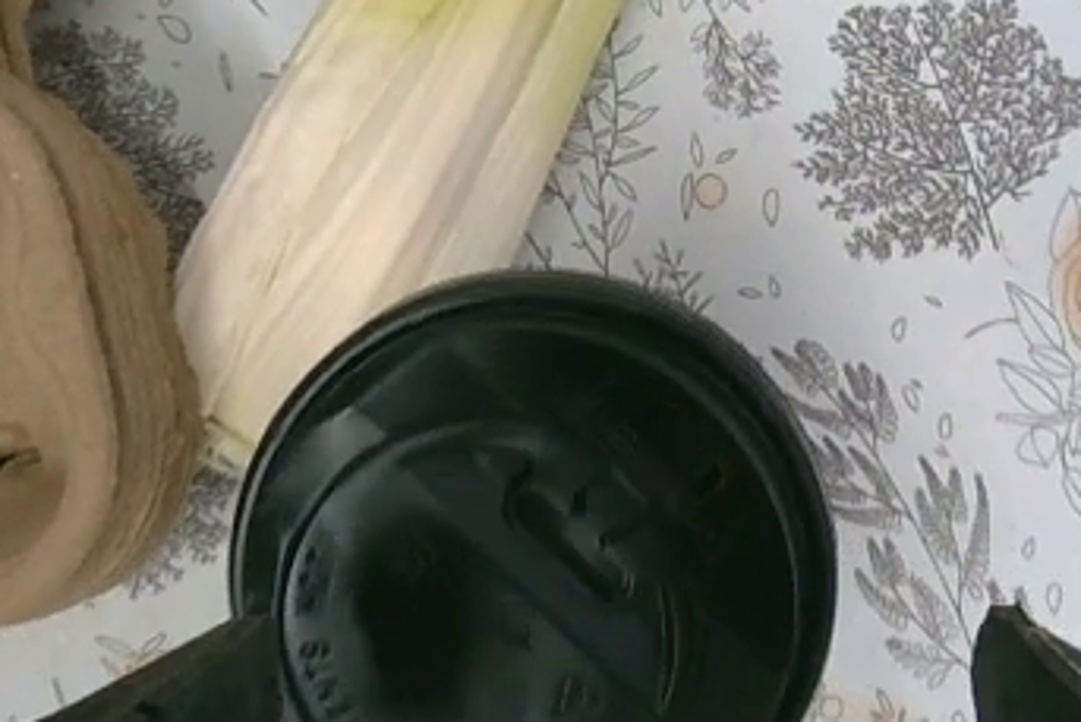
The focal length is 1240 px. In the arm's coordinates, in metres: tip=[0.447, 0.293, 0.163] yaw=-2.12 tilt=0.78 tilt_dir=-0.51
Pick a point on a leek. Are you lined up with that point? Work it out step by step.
Leek: pixel (401, 143)
Spot straight below the gripper: (634, 609)
Gap right in the picture ~ -0.048 m
Gap up in the picture ~ 0.077 m
Picture right, in the arm's axes = (cos(yaw), sin(yaw)) = (cos(-2.12), sin(-2.12)) = (-0.522, -0.853)
Picture up, in the arm's axes = (-sin(yaw), cos(yaw)) = (0.853, -0.522)
Move = gap right * picture right + gap up * picture up = -0.048 * (-0.522, -0.853) + 0.077 * (0.853, -0.522) = (0.091, 0.001) m
New position = tip + move = (0.447, 0.293) + (0.091, 0.001) = (0.538, 0.294) m
Length of the move = sqrt(0.091**2 + 0.001**2) = 0.091 m
Lined up (within 0.02 m)? 0.091 >= 0.02, so no
